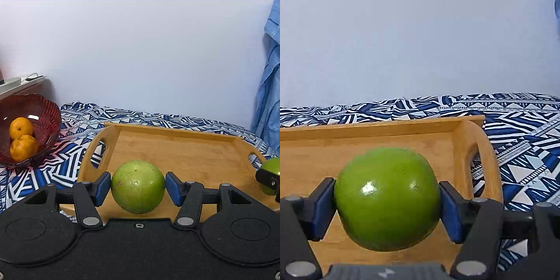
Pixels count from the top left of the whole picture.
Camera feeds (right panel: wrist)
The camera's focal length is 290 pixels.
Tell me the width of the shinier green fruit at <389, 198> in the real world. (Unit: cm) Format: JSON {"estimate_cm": 4.4}
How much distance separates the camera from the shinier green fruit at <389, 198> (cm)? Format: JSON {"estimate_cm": 11.0}
